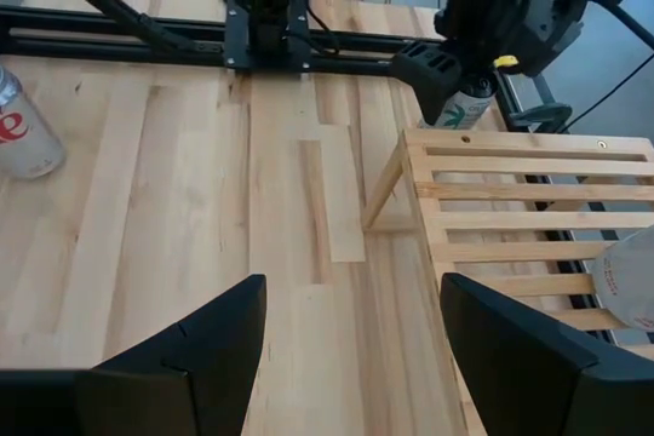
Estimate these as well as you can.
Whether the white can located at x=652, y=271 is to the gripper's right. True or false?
True.
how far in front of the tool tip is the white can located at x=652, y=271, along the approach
12.1 centimetres.
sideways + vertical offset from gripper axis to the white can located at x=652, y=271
Right by 19.5 centimetres, down by 6.0 centimetres.
